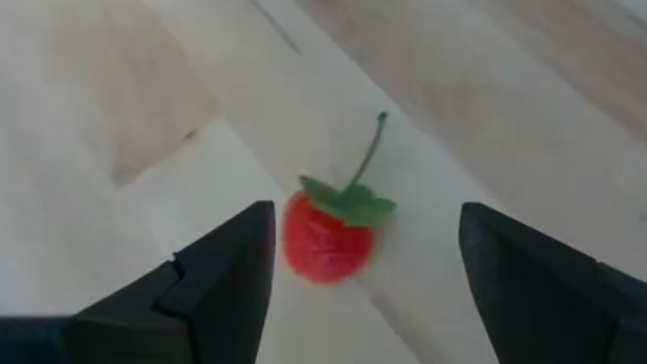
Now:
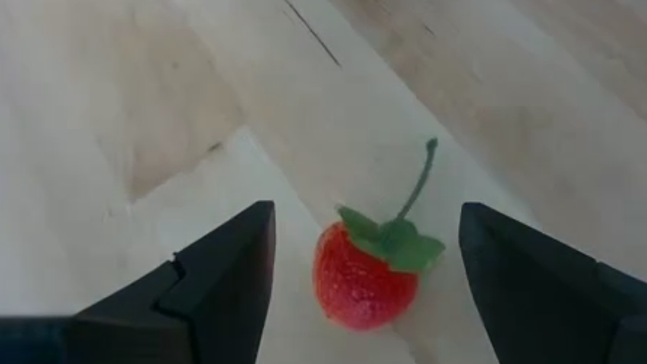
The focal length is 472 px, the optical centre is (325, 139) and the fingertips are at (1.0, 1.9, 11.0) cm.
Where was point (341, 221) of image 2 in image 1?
[303, 189]
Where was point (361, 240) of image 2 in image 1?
[321, 203]
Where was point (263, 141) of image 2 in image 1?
[234, 126]
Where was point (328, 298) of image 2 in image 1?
[294, 256]
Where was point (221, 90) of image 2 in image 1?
[194, 83]
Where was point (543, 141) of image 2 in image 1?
[480, 107]
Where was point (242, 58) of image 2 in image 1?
[212, 53]
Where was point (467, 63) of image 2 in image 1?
[413, 43]
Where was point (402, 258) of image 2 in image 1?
[357, 215]
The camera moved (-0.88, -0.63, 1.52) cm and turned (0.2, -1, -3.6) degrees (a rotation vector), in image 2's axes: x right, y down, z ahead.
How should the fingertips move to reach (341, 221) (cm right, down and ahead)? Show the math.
Same point in image 1: (303, 189)
Lens distortion: small
Corrected for the turn = (303, 189) rotated by (-0.2, 1, 3.6) degrees = (308, 189)
Shift in x = 308 − 341 = -33 px
Pixels from centre = 308 − 325 = -17 px
Depth = (focal length × move right − pixels from centre × move ahead) ÷ shift = (472 × (-0.88) − (-17) × 1.52) ÷ (-33) = (-415.36 − (-25.84)) ÷ (-33) = -389.52 ÷ (-33) = 11.8 cm
Right of the camera = (x − centre x) × depth ÷ focal length = (341 − 325) × 11.8 ÷ 472 = 0.4 cm
Down from the camera = (y − centre y) × depth ÷ focal length = (221 − 139) × 11.8 ÷ 472 = 2.1 cm
From the fingertips = (right, down, depth) − fingertips = (0.4, 2.1, 11.8) − (1.0, 1.9, 11.0) = (-0.6, 0.2, 0.8) cm
Would the fingertips close on that exact spot? maybe
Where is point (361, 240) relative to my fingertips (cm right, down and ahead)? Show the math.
Same point in image 1: (321, 203)
Lens distortion: small
Corrected for the turn = (321, 203) rotated by (-0.2, 1, 3.6) degrees = (325, 205)
Shift in x = 325 − 361 = -36 px
Pixels from centre = 325 − 325 = 0 px
Depth = (focal length × move right − pixels from centre × move ahead) ÷ shift = (472 × (-0.88) − 0 × 1.52) ÷ (-36) = (-415.36 − 0) ÷ (-36) = -415.36 ÷ (-36) = 11.5 cm
Right of the camera = (x − centre x) × depth ÷ focal length = (361 − 325) × 11.5 ÷ 472 = 0.9 cm
Down from the camera = (y − centre y) × depth ÷ focal length = (240 − 139) × 11.5 ÷ 472 = 2.5 cm
From the fingertips = (right, down, depth) − fingertips = (0.9, 2.5, 11.5) − (1.0, 1.9, 11.0) = (-0.1, 0.6, 0.5) cm
Would the fingertips close on that exact spot? yes
